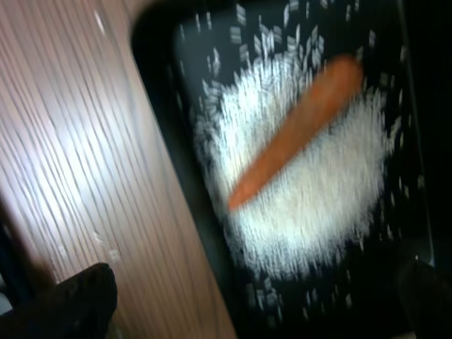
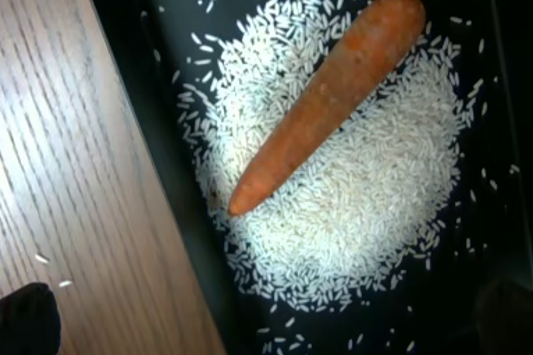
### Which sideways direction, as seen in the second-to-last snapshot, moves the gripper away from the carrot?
left

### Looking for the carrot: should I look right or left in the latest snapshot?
right

